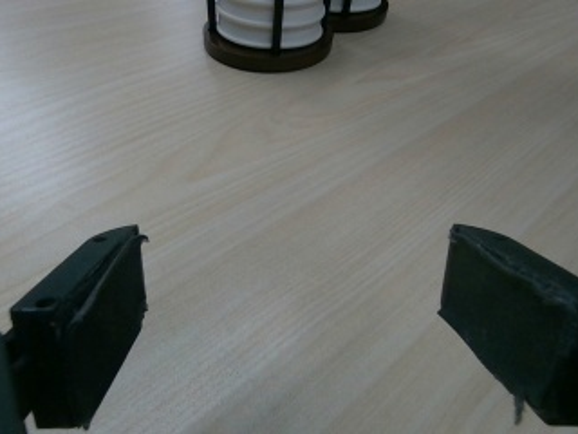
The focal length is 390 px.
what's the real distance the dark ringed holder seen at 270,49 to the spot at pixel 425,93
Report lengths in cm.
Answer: 11.7 cm
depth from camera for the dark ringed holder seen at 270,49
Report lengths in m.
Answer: 0.285 m
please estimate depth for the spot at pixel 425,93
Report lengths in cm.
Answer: 28.9 cm
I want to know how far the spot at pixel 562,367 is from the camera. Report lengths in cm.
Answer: 6.7 cm
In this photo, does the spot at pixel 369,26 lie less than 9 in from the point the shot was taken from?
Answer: nope
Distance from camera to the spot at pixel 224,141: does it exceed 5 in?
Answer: yep
